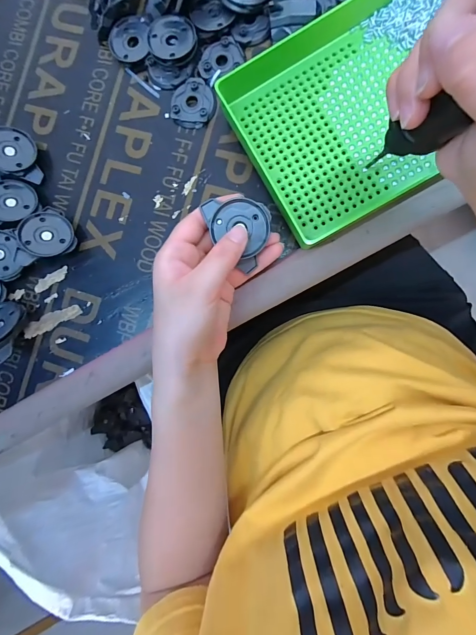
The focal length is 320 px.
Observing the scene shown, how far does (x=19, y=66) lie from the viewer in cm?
28.8

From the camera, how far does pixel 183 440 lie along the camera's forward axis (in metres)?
0.25

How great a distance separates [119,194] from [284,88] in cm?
17.0

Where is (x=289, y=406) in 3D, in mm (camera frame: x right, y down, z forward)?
(49, 82, 314)

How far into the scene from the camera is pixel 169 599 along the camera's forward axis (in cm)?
28.1

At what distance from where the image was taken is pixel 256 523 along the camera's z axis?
0.28 meters

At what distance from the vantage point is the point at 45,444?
0.51 m

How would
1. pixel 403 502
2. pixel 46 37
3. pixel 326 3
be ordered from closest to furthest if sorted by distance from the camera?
pixel 403 502 → pixel 326 3 → pixel 46 37

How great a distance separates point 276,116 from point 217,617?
14.89 inches

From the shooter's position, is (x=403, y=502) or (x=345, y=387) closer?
(x=403, y=502)

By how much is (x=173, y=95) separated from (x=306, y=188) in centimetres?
14.9

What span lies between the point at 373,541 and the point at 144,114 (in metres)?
0.38

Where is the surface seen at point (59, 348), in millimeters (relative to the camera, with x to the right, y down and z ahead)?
(-163, 25, 292)

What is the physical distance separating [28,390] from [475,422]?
38.5 centimetres

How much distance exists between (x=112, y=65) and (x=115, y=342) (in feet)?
0.85

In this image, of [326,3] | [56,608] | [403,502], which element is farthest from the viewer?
[56,608]

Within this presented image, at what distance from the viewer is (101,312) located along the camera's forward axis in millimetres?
289

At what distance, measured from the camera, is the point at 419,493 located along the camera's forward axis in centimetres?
21.8

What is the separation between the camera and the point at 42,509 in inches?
18.08

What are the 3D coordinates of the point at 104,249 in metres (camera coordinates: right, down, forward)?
(-0.123, -0.065, 0.284)

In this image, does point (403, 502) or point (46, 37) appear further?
point (46, 37)

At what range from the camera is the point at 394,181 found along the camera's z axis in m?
0.24
